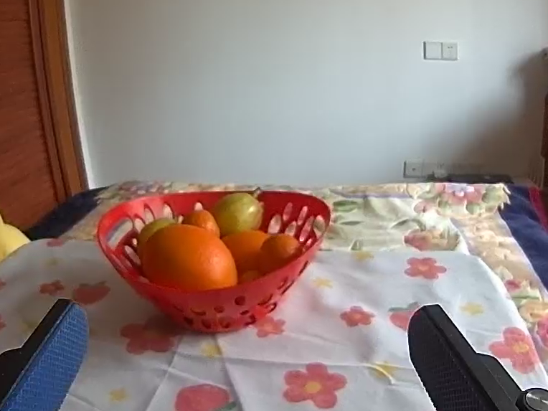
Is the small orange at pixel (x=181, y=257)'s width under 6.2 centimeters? No
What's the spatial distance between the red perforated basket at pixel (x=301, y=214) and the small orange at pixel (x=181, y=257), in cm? Around 18.1 centimeters
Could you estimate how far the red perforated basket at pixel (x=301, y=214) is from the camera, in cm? Around 51.4 centimeters
